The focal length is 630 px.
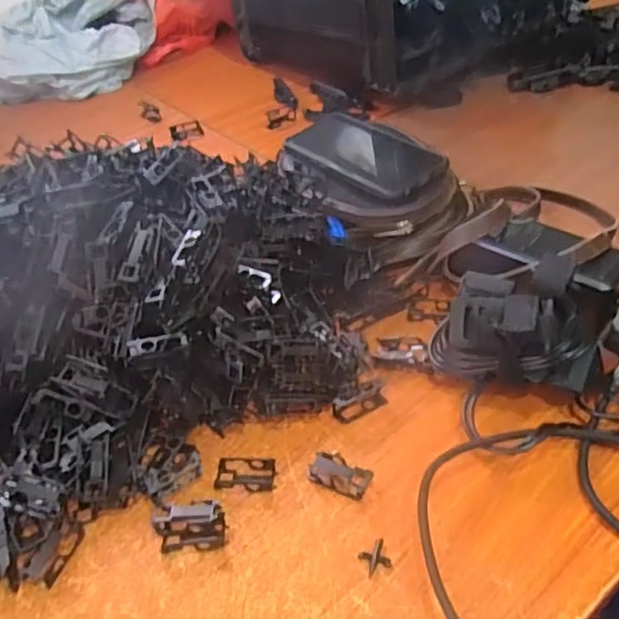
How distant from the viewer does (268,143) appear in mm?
760

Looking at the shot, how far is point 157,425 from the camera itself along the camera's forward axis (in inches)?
17.20

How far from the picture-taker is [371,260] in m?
0.53

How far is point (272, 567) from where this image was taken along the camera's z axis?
0.36m

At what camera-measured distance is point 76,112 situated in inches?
34.64

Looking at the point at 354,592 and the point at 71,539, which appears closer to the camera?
the point at 354,592

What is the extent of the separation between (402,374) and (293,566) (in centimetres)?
16.4

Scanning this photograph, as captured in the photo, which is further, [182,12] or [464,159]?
[182,12]

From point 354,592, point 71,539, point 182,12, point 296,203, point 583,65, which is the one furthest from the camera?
point 182,12

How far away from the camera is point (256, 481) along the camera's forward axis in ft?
1.35

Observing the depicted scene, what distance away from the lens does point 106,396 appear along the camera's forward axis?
416mm

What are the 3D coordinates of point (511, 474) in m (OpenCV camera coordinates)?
(0.129, 0.105, 0.396)

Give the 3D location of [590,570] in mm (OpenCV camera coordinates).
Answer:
(157, 146, 346)

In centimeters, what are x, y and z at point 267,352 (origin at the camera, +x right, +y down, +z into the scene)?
(-2.9, 3.0, 44.0)

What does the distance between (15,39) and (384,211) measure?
68.2 centimetres

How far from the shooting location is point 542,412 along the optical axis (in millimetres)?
427

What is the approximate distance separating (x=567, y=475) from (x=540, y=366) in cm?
7.1

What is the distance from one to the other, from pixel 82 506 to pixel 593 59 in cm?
80.0

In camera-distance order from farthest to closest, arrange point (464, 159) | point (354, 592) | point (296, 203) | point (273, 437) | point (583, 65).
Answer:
point (583, 65) → point (464, 159) → point (296, 203) → point (273, 437) → point (354, 592)

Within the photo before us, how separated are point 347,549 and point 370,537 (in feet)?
0.05

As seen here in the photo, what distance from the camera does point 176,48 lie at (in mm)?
994

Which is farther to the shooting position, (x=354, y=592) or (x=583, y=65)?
(x=583, y=65)

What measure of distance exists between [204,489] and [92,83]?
70.8cm
